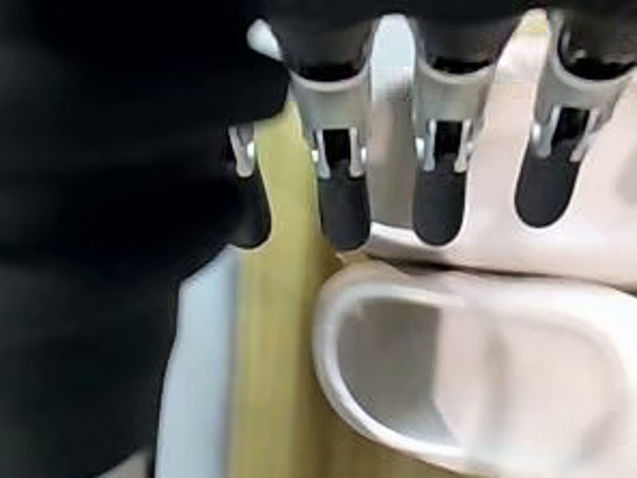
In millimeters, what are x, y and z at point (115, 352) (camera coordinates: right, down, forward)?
(-16, 9, 53)

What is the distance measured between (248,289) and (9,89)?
14.95 inches

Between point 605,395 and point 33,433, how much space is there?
9.55 inches

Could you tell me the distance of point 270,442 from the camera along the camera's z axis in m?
0.436

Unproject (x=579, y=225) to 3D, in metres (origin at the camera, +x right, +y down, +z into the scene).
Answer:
(0.103, -0.005, 0.275)

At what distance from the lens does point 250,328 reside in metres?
0.423

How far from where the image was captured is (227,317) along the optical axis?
42.3 cm

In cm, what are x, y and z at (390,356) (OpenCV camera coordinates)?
(3.7, 5.9, 33.9)

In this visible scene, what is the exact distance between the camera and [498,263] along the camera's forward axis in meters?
0.312

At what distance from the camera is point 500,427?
0.958 ft

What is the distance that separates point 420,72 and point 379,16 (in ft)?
0.194

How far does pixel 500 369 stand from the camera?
0.297m

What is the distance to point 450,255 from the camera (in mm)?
331

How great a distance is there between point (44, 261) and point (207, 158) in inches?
0.68

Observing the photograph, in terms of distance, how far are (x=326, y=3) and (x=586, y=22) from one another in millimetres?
43

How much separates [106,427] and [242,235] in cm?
12.7

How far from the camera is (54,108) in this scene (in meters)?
0.046

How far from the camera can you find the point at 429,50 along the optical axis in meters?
0.124
